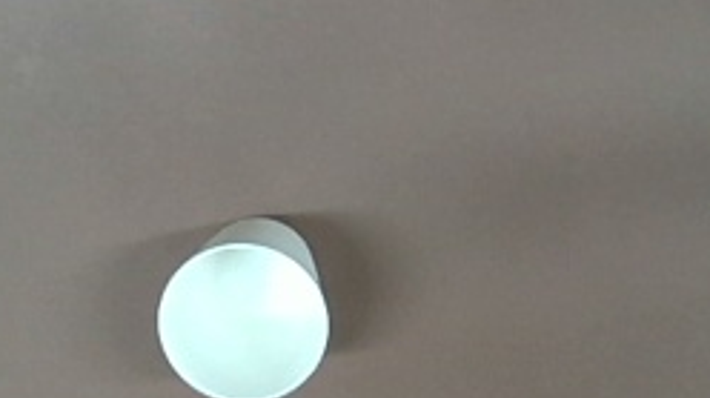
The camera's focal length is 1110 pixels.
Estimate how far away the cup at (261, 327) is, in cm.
49.4
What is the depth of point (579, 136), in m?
0.565
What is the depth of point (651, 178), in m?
0.569
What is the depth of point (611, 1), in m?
0.550
